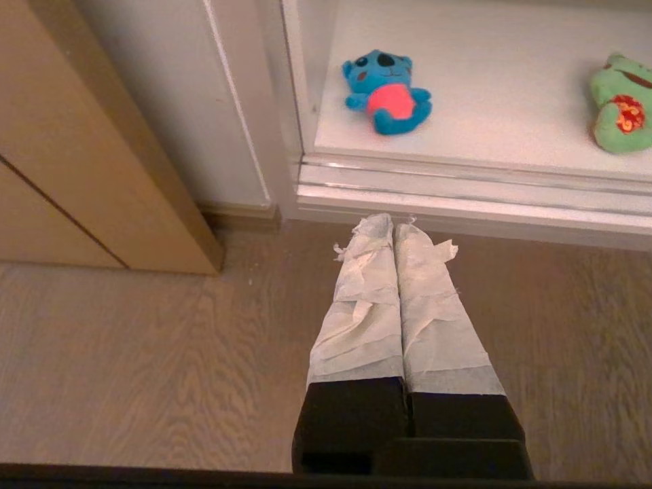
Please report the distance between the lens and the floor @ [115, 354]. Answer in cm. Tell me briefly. From the lens, the floor @ [115, 354] is about 74.2 cm away.
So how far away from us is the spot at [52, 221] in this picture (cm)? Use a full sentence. The camera is separated from the spot at [52, 221] by 64.0 cm.
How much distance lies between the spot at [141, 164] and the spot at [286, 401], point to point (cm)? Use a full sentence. In the real scene, the spot at [141, 164] and the spot at [286, 401] are separated by 41.7 cm, point to point.
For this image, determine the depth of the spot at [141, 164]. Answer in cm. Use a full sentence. The camera sees the spot at [141, 164] at a depth of 48.9 cm.
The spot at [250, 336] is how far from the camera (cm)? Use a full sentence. Seen from the camera, the spot at [250, 336] lies at a depth of 74.4 cm.
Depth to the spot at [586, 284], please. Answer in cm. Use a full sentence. The distance between the lens and the spot at [586, 284] is 75.6 cm.
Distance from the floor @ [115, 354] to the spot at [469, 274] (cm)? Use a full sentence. The Euclidean distance from the spot at [469, 274] to the floor @ [115, 354] measures 61.8 cm.
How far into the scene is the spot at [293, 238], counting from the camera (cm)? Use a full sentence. The spot at [293, 238] lies at roughly 82.1 cm from the camera.
